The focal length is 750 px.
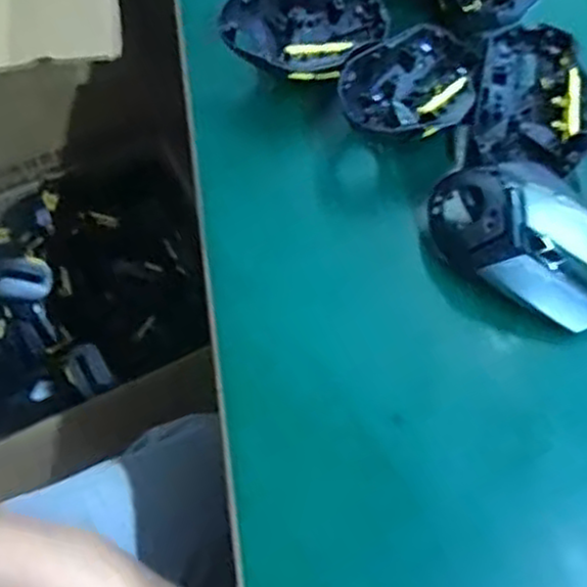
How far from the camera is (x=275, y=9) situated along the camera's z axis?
19.98 inches

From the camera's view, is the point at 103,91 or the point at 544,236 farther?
the point at 103,91

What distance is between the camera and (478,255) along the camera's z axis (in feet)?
1.369

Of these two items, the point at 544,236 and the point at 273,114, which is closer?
the point at 544,236

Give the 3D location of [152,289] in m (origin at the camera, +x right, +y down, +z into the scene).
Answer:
(-0.199, -0.005, 1.062)

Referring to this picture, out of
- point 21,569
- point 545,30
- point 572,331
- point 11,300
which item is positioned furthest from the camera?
point 11,300

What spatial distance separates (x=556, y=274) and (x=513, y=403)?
7.6 cm

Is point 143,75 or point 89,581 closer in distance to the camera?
point 89,581

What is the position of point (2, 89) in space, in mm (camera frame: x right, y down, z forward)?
(-358, -251, 929)

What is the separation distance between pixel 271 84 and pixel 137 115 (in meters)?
0.653

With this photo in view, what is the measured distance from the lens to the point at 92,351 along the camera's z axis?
103.9 cm

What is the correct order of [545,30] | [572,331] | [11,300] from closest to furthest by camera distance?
[572,331], [545,30], [11,300]

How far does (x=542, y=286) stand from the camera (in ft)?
1.336

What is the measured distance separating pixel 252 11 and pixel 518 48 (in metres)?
0.177

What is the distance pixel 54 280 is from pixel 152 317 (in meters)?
0.141

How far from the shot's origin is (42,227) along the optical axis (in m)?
1.058

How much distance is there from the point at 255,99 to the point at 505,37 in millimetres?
168

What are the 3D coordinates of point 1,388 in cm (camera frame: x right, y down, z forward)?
(-41.3, 13.4, 106.4)

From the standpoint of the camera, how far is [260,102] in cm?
51.0

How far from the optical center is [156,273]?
1064 millimetres

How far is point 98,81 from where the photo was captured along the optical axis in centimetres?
108.0

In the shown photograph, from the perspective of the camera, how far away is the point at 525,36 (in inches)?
18.82

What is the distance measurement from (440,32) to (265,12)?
0.118 meters
